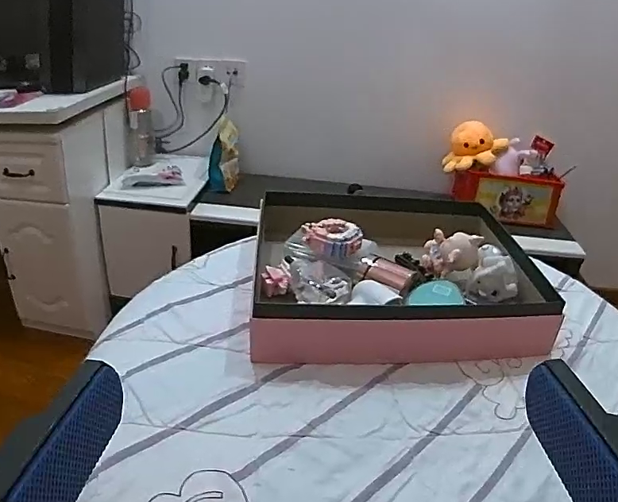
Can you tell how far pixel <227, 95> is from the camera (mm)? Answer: About 1537 millimetres
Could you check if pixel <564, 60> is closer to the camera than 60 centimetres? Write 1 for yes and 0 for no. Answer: 0
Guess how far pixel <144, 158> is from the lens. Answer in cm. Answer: About 153.5 centimetres
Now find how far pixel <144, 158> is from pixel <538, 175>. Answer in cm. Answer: About 127.3 centimetres
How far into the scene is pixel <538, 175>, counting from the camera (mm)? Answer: About 1412 millimetres
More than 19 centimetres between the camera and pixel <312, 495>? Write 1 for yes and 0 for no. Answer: 1
